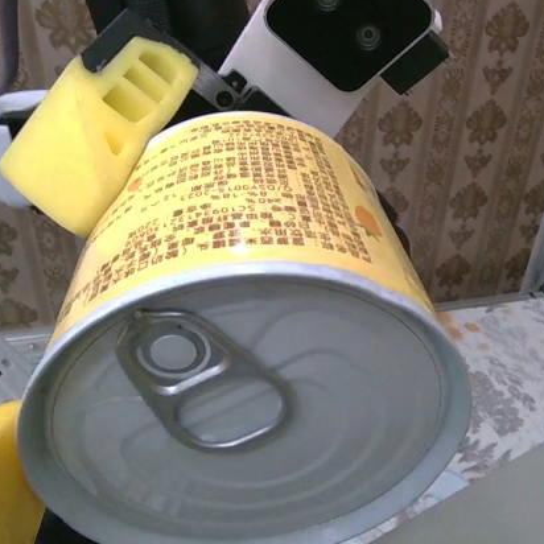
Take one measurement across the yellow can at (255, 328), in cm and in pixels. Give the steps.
Real span ≈ 5.5 cm
Endpoints: (57, 328), (440, 328)
Span in pixels = 440 - 57 = 383 px
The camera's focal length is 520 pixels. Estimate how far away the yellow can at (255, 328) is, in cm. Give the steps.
Depth = focal length · real span / span in pixels = 520 · 5.5 / 383 = 7.5 cm
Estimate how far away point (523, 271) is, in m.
0.964
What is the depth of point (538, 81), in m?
0.764
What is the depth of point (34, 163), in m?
0.113
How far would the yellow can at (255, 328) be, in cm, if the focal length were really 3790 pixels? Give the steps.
Depth = focal length · real span / span in pixels = 3790 · 5.5 / 383 = 54.4 cm
